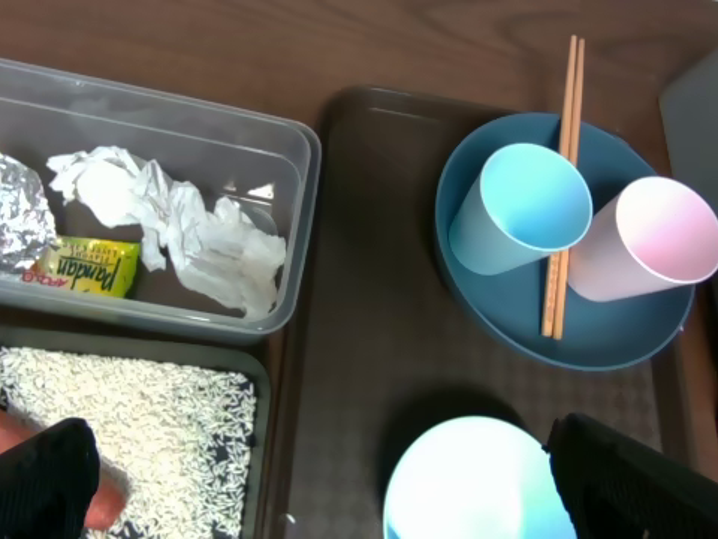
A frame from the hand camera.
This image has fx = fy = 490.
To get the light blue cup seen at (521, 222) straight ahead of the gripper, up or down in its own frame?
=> Down.
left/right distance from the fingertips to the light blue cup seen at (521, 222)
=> Right 0.151 m.
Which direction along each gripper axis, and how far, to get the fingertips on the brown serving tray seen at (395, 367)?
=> Right 0.054 m, down 0.145 m, forward 0.213 m.
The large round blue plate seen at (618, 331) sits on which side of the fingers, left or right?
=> Right.
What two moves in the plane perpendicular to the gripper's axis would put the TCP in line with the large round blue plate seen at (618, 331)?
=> Right 0.222 m, down 0.128 m.
